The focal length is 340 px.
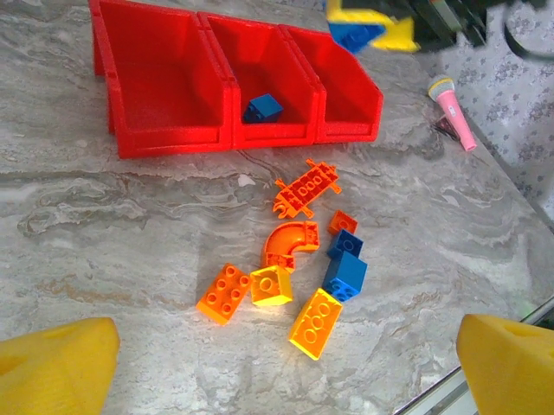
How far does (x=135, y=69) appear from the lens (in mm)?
431

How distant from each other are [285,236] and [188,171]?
133 millimetres

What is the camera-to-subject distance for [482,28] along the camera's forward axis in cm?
23.7

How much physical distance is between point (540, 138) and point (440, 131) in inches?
9.19

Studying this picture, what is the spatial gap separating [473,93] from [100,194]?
0.837 metres

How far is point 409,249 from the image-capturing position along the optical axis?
46.6 cm

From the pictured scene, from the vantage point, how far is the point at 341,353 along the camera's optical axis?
34.7cm

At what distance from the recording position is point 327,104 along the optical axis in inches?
22.00

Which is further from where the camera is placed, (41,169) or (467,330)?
(41,169)

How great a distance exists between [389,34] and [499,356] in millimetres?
244

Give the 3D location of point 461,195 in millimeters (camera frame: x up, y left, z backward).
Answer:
(21, -315, -588)

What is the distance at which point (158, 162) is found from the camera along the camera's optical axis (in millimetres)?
378

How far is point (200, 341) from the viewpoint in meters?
0.299

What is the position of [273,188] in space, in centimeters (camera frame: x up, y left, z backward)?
(2.4, 0.9, -42.4)

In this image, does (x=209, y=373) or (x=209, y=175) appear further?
(x=209, y=175)

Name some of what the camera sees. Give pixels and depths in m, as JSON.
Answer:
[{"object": "blue lego", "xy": [262, 108], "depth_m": 0.442}]

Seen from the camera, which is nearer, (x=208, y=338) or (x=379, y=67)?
(x=208, y=338)

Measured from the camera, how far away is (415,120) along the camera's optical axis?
25.91 inches
